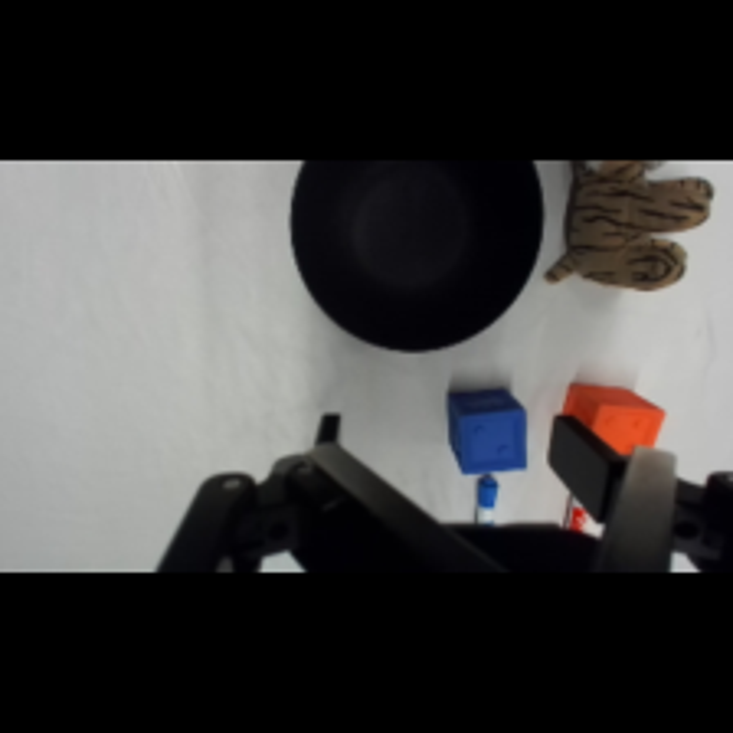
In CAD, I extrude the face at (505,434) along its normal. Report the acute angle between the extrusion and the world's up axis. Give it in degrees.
2°
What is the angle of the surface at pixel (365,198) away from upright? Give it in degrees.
90°
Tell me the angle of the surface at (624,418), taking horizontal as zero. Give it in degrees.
1°
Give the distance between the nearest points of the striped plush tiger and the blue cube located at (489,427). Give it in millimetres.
101 mm
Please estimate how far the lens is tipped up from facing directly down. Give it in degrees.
16°
